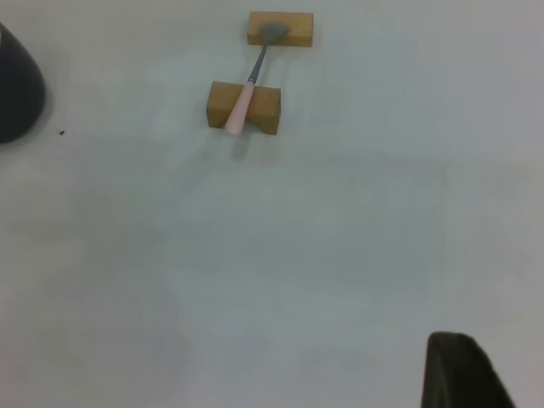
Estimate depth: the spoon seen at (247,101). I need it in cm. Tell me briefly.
The depth of the spoon seen at (247,101) is 53.1 centimetres.
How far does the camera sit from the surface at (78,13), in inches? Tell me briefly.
The surface at (78,13) sits 23.7 inches from the camera.
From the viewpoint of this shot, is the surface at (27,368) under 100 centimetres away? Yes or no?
yes
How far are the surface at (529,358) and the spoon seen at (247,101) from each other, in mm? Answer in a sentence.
A string stretched from the surface at (529,358) to the spoon seen at (247,101) would measure 289 millimetres.
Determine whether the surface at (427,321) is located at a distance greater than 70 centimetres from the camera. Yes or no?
no
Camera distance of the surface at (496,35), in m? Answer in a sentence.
The estimated depth of the surface at (496,35) from the camera is 0.599 metres.
